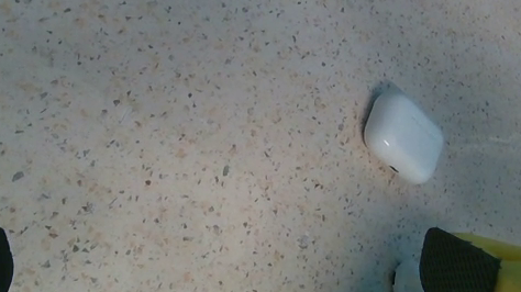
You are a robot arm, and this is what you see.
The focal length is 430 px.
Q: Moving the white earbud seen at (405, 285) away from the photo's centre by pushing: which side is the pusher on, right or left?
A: left
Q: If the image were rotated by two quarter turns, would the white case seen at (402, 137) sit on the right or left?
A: left
